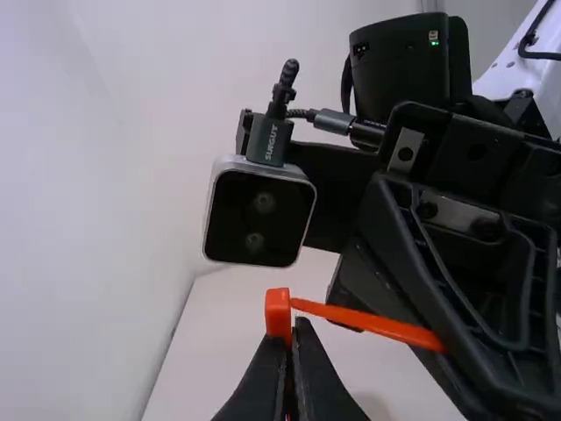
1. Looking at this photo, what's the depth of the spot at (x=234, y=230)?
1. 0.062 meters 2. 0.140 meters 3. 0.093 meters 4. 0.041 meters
2.
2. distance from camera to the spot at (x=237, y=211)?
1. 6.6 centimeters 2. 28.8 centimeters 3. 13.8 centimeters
3.
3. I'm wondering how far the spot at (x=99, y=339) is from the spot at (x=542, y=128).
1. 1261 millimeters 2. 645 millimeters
2.
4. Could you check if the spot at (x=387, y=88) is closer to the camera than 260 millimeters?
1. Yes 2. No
1.
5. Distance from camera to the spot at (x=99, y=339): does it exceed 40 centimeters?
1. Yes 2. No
1.
